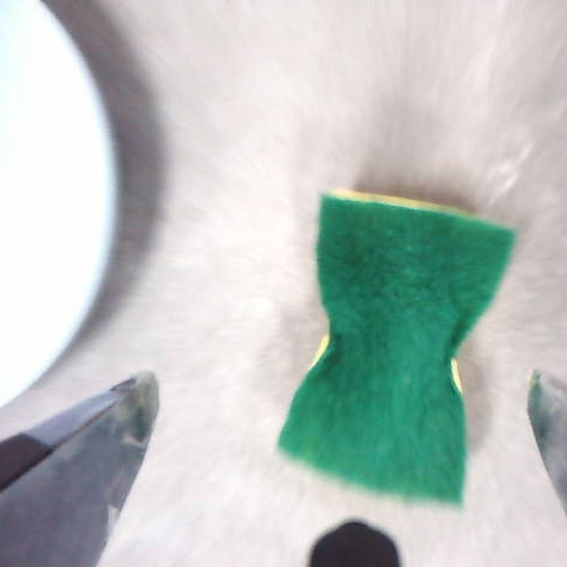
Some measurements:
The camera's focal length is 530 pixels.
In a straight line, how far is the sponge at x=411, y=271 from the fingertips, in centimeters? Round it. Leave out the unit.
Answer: 5
